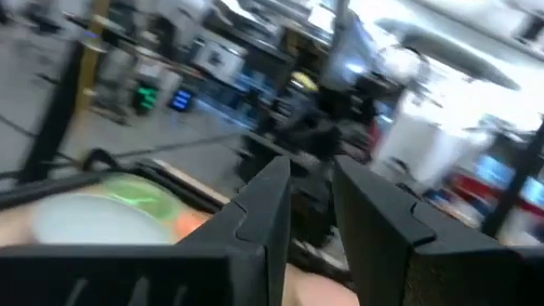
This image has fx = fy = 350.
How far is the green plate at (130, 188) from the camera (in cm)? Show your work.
Real span: about 14.8 cm
Opposite edges: (108, 178), (177, 211)
Span in the image = sqrt((177 - 108)^2 + (211 - 178)^2) = 76 px
Distance from the camera = focal length * real span / span in the image = 350 * 14.8 / 76 = 68.2 cm
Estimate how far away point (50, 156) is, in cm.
160.7
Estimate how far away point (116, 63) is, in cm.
491.2
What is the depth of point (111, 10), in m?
4.231
